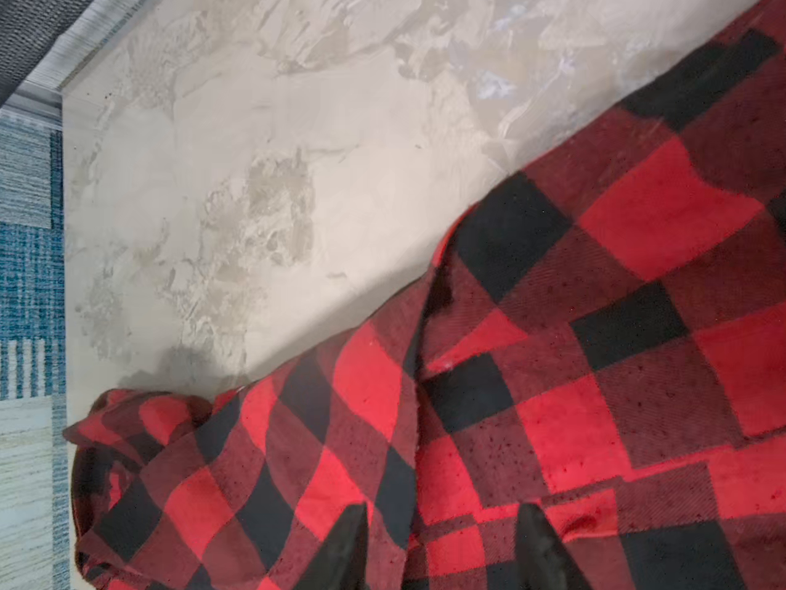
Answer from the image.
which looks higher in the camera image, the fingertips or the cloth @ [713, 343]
The cloth @ [713, 343]
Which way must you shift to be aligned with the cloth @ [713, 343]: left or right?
Right
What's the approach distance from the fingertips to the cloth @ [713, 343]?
Roughly 6.7 centimeters
